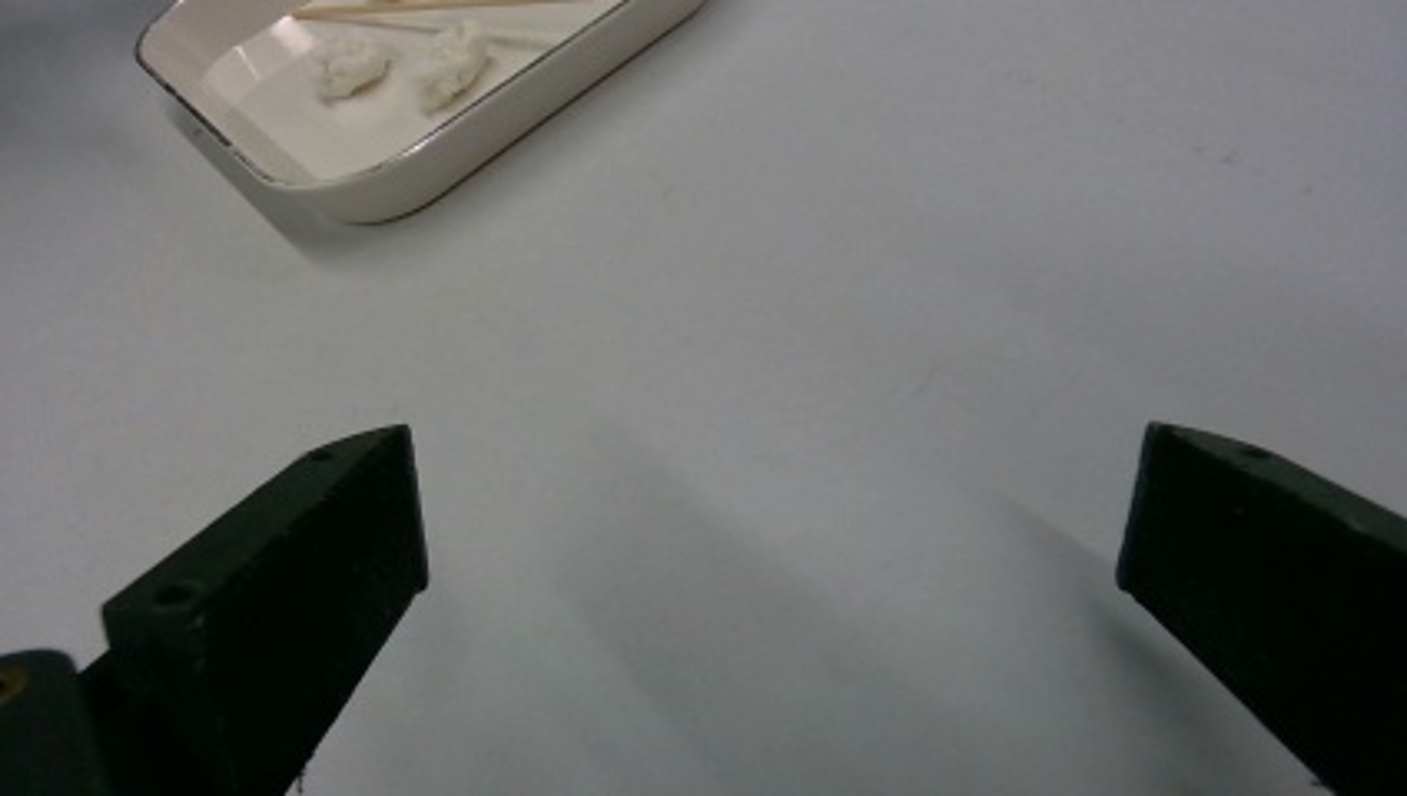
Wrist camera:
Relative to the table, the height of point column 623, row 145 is 0 mm.
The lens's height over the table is 109 mm.
